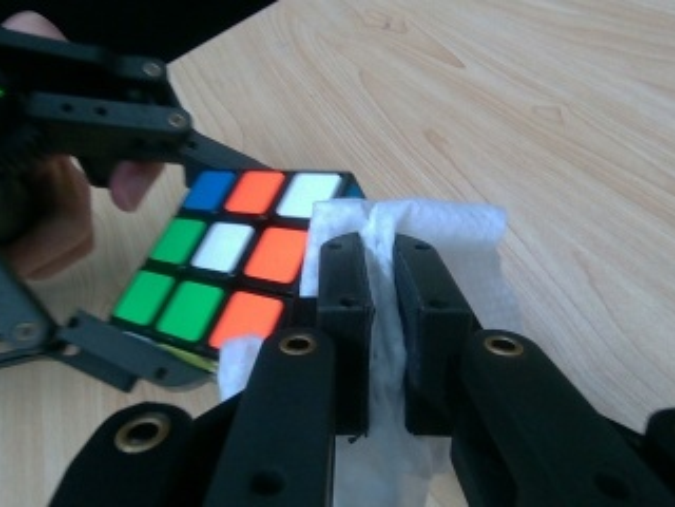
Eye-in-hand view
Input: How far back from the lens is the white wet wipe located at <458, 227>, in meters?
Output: 0.12 meters
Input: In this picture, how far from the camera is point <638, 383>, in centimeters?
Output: 17 centimeters
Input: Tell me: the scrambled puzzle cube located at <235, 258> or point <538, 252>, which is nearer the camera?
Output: the scrambled puzzle cube located at <235, 258>
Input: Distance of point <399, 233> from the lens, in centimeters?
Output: 11 centimeters
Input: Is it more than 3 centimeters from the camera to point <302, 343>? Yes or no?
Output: yes
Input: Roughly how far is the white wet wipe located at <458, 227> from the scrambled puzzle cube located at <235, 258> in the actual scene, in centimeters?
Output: 6 centimeters
